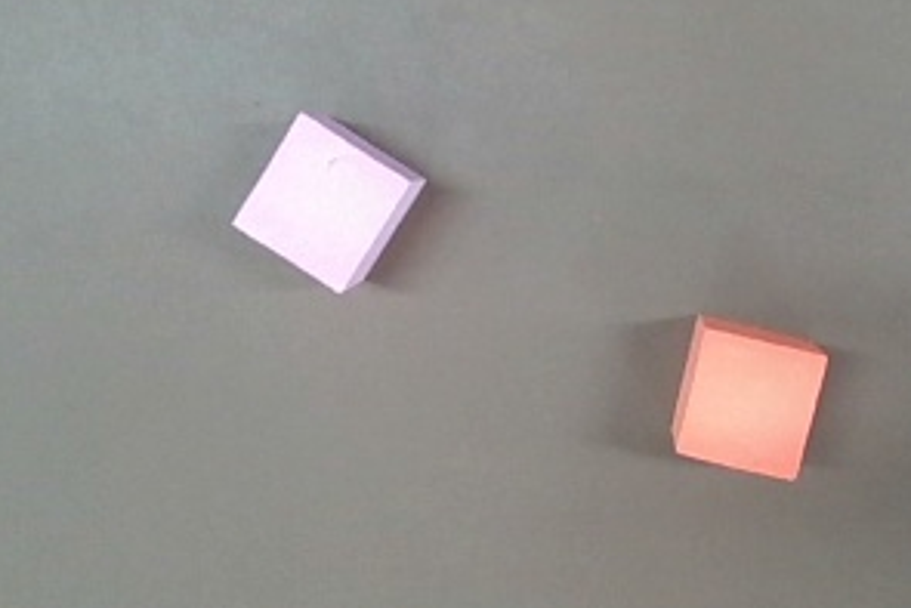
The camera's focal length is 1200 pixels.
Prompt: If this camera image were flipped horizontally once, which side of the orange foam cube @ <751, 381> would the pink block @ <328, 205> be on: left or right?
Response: right

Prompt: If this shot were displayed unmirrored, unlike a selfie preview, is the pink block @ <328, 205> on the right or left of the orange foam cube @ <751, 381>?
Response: left

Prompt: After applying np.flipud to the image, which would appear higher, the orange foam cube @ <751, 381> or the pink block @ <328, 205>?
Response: the orange foam cube

